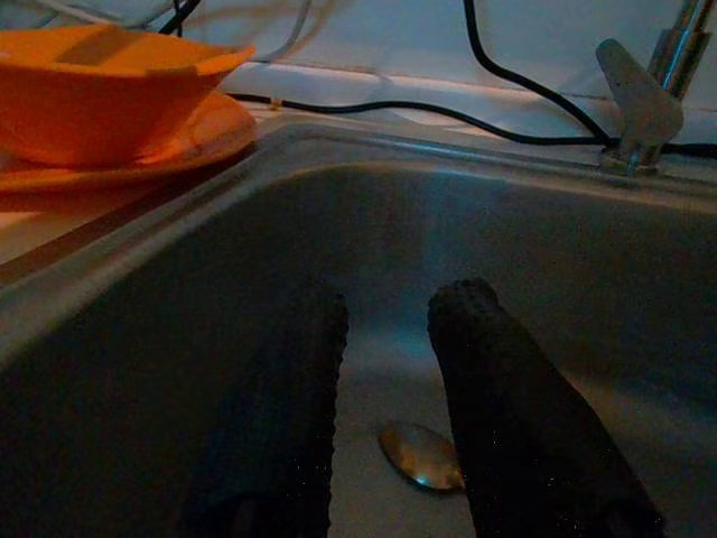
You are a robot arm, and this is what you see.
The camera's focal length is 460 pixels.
straight-line distance the metal spoon at (421, 457) to the faucet at (641, 99) (m) = 0.27
straight-line distance pixel (105, 306) to pixel (362, 439) (m) = 0.20
straight-line distance pixel (100, 284) to pixel (449, 333) (m) = 0.15
straight-line distance pixel (491, 122) to pixel (553, 33) (m) = 0.08
the faucet at (641, 99)-to-pixel (362, 439) depth gap (m) = 0.04
the metal spoon at (421, 457) camera distance (m) = 0.30
distance camera to pixel (105, 306) (m) = 0.18
